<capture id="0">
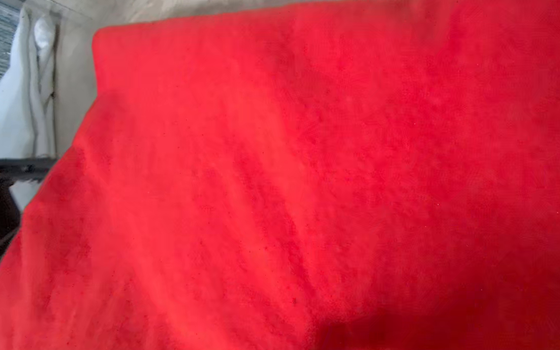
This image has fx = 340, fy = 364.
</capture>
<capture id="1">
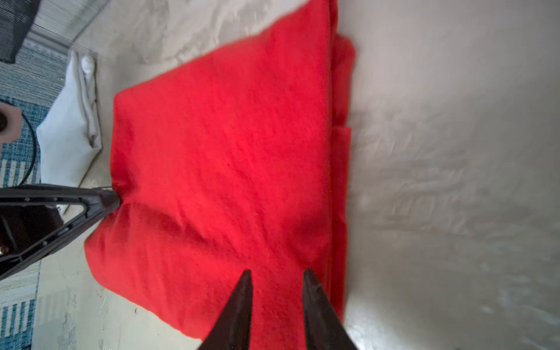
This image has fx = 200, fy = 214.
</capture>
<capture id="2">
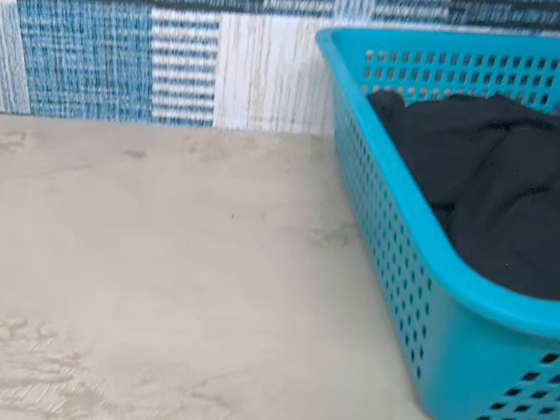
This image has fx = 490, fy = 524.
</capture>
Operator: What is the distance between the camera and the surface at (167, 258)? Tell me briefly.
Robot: Somewhere near 0.333 m.
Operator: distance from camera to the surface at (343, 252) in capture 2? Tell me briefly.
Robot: That's 0.368 m.
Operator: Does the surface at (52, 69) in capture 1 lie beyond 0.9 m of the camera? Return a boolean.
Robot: False
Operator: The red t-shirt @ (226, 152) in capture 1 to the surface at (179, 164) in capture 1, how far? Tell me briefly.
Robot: That's roughly 0.052 m.
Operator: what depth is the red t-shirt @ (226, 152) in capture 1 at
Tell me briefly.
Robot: Somewhere near 0.137 m.
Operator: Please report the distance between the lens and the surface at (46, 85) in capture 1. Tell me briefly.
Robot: About 0.519 m.
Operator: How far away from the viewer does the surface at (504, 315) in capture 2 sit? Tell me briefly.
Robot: That's 0.175 m.
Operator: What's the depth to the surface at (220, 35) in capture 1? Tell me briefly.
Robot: I'd say 0.186 m.
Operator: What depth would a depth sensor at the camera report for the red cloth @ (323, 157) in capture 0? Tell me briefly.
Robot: I'd say 0.104 m.
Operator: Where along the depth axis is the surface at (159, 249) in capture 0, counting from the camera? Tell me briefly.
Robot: Around 0.147 m.
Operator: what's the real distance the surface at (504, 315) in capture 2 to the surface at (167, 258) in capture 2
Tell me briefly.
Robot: roughly 0.218 m
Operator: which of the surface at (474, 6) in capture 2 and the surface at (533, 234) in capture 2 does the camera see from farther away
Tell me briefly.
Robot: I'd go with the surface at (474, 6) in capture 2.
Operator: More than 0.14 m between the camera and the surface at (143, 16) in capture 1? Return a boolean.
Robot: True
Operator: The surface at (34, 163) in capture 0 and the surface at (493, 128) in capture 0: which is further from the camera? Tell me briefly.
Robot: It would be the surface at (34, 163) in capture 0.
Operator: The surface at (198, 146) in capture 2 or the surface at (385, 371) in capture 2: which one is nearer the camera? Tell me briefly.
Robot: The surface at (385, 371) in capture 2, I think.
